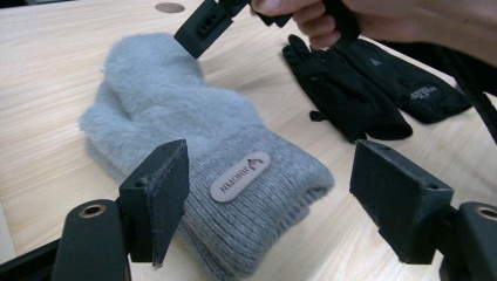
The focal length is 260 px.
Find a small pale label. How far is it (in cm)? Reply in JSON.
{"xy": [235, 179], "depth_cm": 13.3}
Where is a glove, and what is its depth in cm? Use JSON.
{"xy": [347, 98], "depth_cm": 29.8}
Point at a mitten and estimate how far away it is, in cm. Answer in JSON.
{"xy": [421, 94], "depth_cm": 32.6}
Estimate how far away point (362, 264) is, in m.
0.18
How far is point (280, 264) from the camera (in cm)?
17.2
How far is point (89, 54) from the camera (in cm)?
31.0
